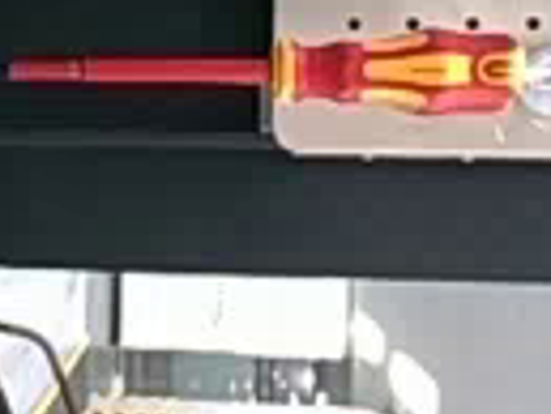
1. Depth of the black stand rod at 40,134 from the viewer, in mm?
491 millimeters
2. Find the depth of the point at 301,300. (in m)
4.697 meters
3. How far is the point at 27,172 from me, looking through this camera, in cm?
52.5 centimeters
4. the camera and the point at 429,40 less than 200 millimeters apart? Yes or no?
No
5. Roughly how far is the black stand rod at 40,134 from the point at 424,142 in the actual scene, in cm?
20.0 centimeters
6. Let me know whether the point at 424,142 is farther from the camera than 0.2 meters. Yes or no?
Yes
